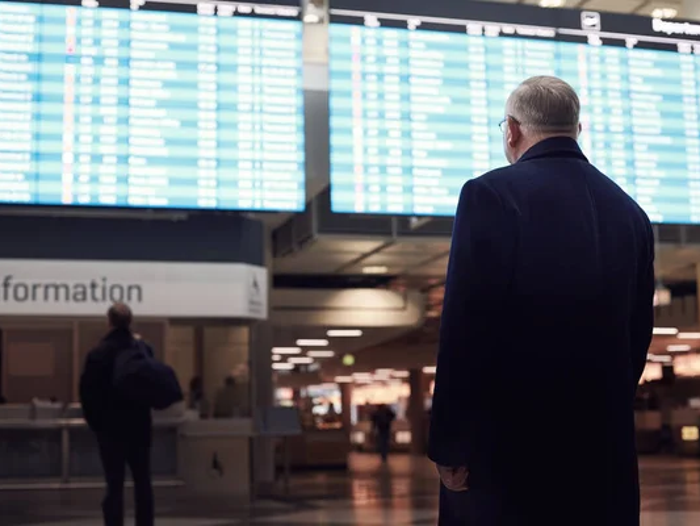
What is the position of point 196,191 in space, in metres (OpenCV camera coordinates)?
(-1.33, -0.62, 9.86)

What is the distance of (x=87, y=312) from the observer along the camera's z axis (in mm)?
11704

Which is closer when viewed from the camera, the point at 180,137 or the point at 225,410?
the point at 180,137

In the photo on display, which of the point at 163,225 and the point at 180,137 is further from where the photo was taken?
the point at 163,225

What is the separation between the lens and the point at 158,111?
980cm

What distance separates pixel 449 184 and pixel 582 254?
7.55 metres

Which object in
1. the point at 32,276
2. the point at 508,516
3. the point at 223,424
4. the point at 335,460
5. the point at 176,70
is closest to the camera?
the point at 508,516

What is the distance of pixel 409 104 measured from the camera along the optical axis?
33.2ft

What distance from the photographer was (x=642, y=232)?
2.83m

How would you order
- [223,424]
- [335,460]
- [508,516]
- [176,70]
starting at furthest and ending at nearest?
[335,460], [223,424], [176,70], [508,516]

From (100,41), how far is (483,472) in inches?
309

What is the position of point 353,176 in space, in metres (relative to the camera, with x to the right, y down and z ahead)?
(0.03, -0.75, 9.95)

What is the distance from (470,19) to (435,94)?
0.73 metres

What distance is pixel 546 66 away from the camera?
1023 cm

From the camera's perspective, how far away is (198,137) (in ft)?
32.6

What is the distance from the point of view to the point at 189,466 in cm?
1451

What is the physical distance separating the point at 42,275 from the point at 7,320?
470 cm

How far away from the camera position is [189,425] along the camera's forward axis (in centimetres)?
1412

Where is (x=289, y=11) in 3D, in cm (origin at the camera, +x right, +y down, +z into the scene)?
(-52, -218, 983)

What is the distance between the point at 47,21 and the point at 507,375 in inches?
312

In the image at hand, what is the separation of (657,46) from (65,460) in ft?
27.0

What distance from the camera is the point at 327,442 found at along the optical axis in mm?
24615

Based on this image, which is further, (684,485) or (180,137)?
(684,485)
